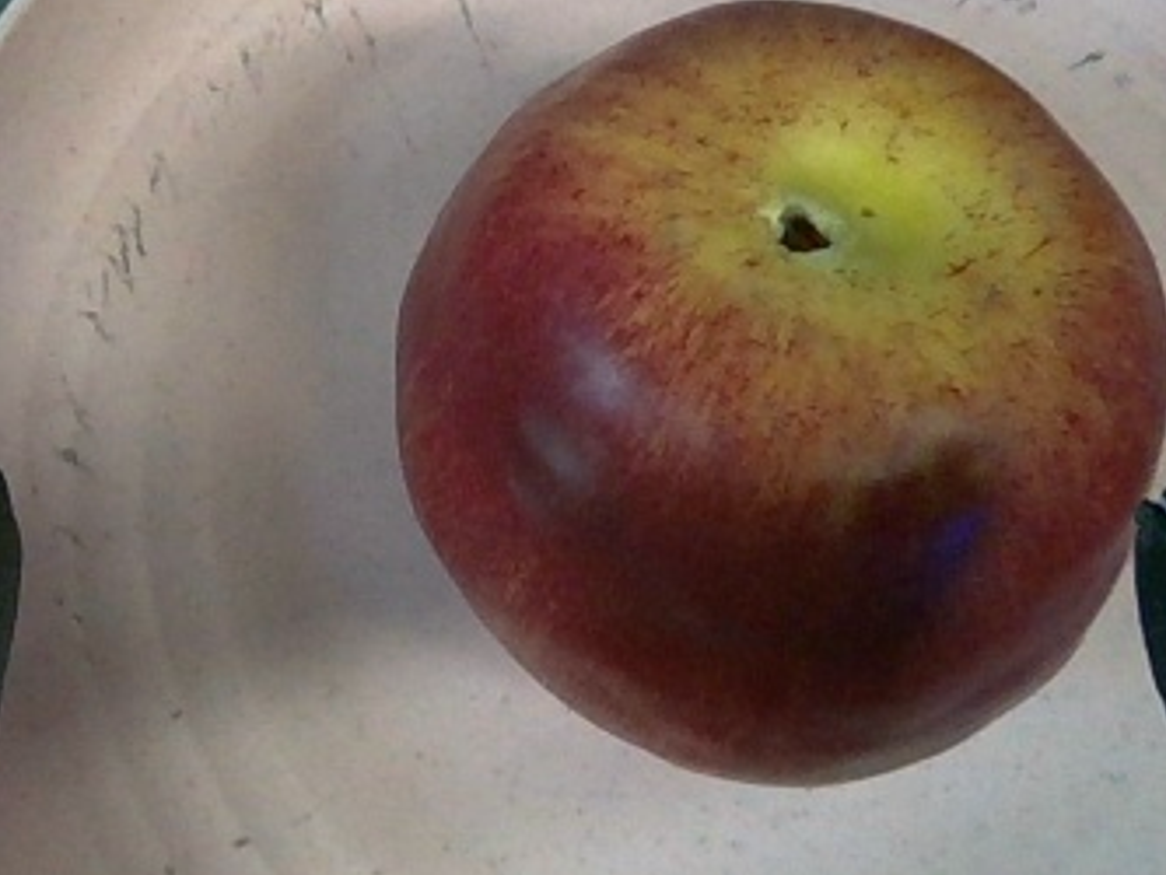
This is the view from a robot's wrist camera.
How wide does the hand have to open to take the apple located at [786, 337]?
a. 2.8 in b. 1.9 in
a.

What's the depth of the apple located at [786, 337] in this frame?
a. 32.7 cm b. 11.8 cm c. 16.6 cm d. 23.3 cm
b.

